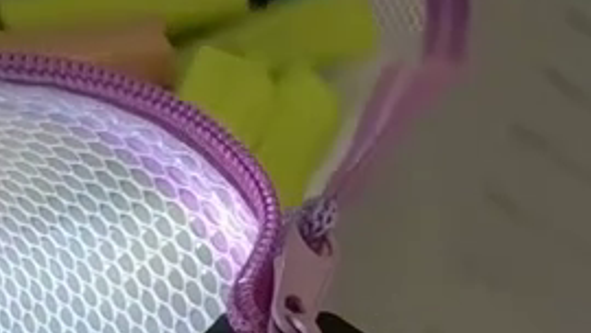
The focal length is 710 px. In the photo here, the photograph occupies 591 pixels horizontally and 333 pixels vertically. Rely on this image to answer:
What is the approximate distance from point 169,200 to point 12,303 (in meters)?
0.039

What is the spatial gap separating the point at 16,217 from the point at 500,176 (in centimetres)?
23.5

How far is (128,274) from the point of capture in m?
0.116

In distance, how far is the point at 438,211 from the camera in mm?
299

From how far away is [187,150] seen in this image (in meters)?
0.109

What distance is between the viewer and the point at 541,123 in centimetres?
32.6

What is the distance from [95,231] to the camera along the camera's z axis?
117mm

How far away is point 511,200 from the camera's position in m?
0.311

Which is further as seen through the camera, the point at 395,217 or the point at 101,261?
the point at 395,217

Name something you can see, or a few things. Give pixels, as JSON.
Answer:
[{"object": "blocks", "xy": [219, 40]}]

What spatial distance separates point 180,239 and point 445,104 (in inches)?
8.64

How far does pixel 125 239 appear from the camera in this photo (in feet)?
0.379

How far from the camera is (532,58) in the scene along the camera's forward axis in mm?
333

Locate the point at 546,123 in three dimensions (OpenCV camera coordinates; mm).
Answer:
(108, -18, 327)

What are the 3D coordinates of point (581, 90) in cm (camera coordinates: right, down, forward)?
(12.6, -3.3, 33.7)

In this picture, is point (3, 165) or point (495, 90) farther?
point (495, 90)
